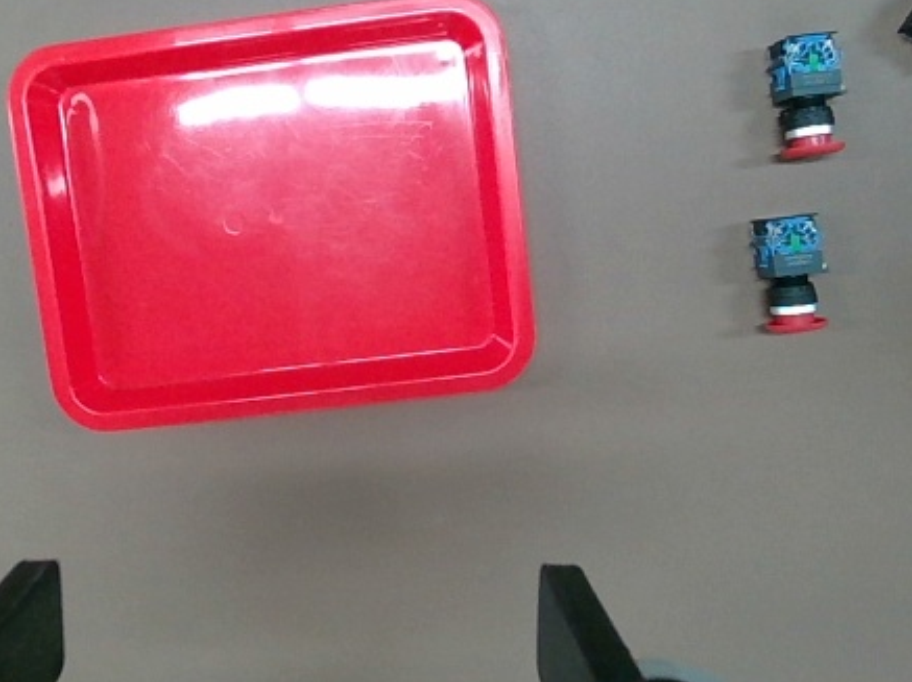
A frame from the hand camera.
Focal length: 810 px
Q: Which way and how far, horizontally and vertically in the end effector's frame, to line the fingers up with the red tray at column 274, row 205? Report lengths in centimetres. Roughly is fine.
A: You'd move 5 cm left and 8 cm up.
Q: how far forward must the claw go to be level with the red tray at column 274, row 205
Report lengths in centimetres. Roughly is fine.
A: The red tray at column 274, row 205: 41 cm.
